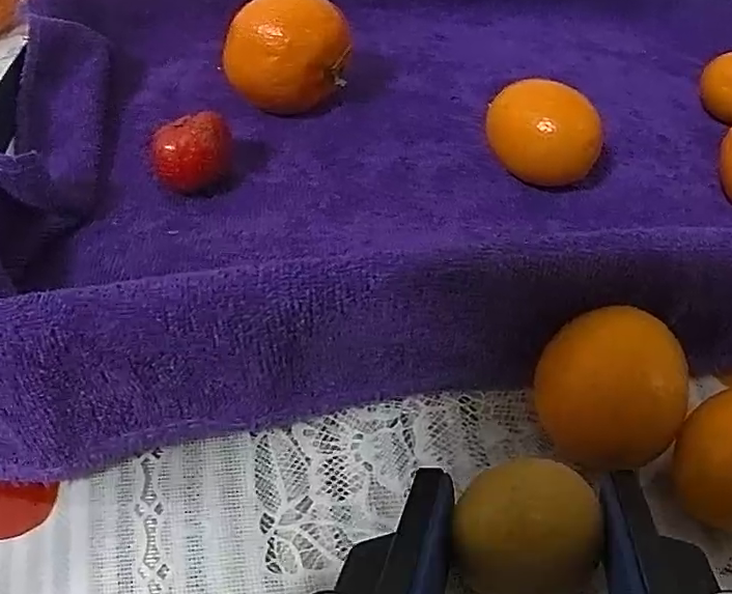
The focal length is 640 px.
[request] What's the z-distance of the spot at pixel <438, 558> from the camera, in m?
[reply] 0.096m
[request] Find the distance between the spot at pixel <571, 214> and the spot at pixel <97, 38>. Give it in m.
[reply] 0.186m
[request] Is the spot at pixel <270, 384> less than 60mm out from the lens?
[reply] No
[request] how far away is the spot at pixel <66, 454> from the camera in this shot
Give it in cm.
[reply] 12.3cm
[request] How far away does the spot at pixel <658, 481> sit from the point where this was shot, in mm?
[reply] 125mm
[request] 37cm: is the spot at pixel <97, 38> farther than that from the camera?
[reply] No
